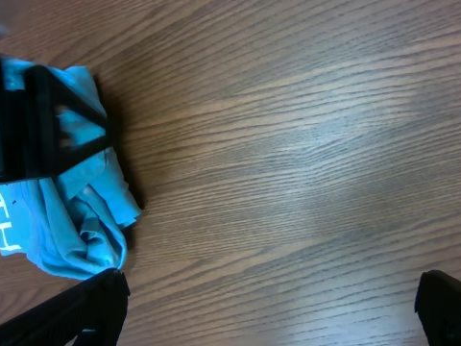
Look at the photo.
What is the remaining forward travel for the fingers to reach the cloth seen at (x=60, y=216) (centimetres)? 18.4 centimetres ahead.
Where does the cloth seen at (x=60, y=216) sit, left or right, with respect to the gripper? My answer: left.
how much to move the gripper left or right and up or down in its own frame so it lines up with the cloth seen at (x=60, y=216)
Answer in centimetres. Move the gripper 20.9 centimetres left and 9.5 centimetres down.
